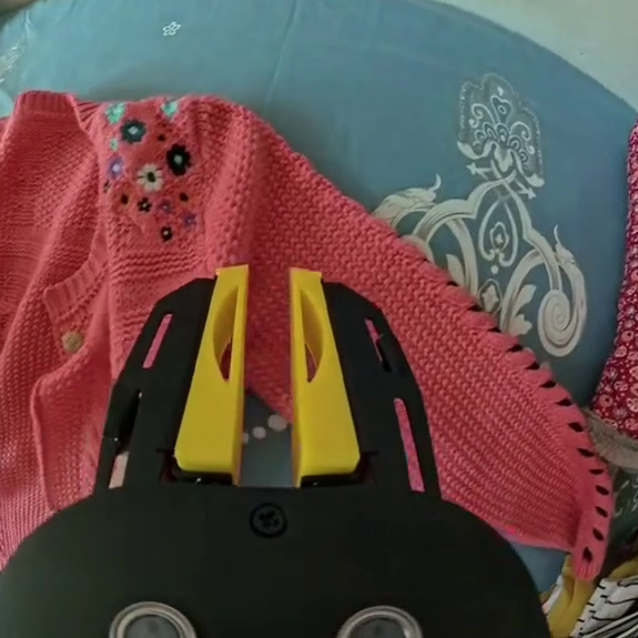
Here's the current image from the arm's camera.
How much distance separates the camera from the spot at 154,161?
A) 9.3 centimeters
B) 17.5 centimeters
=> B
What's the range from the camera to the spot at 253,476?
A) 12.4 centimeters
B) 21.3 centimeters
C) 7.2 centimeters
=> B
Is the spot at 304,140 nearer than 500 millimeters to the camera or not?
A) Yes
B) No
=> A
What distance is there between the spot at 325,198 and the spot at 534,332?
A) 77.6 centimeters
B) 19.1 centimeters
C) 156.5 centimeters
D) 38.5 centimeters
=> B
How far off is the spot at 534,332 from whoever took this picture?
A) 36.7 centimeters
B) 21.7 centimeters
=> B
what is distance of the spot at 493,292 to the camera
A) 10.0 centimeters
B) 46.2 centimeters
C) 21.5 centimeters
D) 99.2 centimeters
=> C
